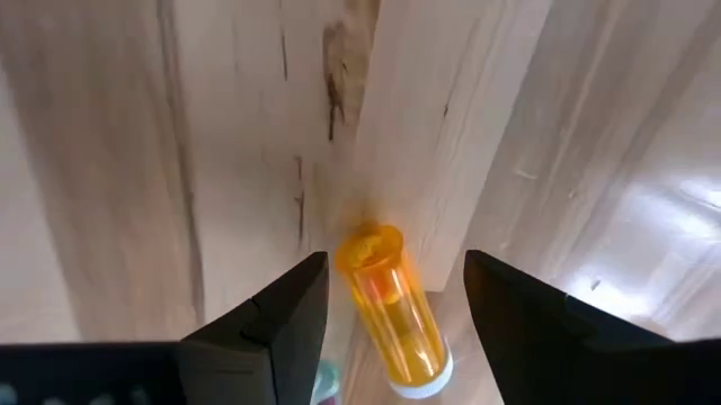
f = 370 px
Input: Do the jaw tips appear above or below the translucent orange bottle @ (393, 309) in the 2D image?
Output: above
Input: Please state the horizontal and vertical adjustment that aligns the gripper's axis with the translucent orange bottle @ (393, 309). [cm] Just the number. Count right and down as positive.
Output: [-0.2, 2.0]
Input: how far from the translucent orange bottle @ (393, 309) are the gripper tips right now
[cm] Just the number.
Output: 2.1
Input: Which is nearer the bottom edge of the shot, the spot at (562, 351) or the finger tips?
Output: the spot at (562, 351)
